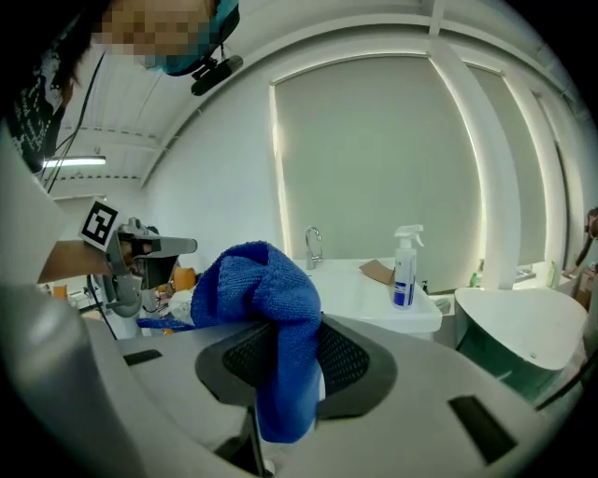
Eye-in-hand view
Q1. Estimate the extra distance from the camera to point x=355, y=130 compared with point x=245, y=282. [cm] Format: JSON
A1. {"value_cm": 69.7}

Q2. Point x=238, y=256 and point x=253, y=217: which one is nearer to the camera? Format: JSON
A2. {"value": "point x=238, y=256"}

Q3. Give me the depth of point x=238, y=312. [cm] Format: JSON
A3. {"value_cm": 7.9}

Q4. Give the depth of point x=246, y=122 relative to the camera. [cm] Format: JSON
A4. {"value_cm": 100.3}

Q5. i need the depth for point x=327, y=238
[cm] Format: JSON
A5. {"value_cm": 98.5}

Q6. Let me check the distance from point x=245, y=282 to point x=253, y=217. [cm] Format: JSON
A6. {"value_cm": 106.8}

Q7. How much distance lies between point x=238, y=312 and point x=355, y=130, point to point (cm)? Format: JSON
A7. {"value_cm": 116.3}

